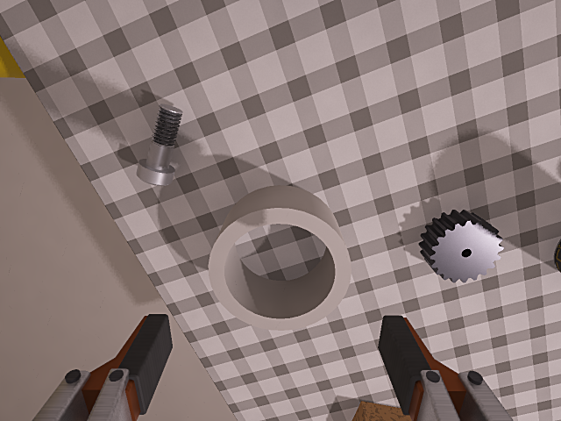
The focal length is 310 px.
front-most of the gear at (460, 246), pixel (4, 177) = the gear at (460, 246)
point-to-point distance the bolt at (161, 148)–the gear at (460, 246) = 226 mm
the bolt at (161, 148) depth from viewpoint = 212 mm
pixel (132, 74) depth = 213 mm
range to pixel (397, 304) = 281 mm
